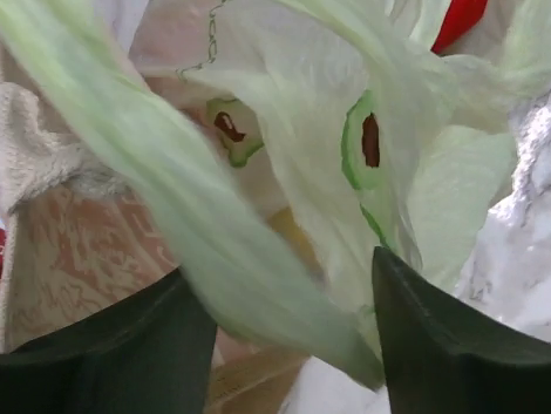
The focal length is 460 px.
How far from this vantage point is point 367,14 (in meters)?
0.136

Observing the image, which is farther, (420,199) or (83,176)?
(420,199)

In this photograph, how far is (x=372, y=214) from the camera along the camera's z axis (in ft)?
0.492

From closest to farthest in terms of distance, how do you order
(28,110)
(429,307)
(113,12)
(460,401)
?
1. (460,401)
2. (429,307)
3. (28,110)
4. (113,12)

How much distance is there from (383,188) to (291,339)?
0.194 ft

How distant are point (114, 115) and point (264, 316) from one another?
58 millimetres

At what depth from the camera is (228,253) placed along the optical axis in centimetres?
10.6

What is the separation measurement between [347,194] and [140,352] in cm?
8.9

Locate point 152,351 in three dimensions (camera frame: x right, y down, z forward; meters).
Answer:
(-0.023, 0.028, 0.090)

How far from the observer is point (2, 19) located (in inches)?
4.05

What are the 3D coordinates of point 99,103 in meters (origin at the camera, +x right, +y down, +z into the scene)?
(-0.038, -0.023, 0.103)

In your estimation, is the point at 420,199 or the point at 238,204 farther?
the point at 420,199

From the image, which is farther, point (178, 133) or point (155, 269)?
point (155, 269)

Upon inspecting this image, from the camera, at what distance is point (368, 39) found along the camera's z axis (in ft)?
0.439

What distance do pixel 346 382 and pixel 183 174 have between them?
0.876ft

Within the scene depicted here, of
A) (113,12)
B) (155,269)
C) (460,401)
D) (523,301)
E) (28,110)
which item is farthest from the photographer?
(113,12)

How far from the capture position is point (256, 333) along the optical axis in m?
0.115

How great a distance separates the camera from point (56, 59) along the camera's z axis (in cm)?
10.3

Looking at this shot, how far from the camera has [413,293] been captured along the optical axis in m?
0.099

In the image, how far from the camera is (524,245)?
1.013ft

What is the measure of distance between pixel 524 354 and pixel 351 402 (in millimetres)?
285

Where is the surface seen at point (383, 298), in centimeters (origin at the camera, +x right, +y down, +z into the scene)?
(2.9, 2.4, 12.1)
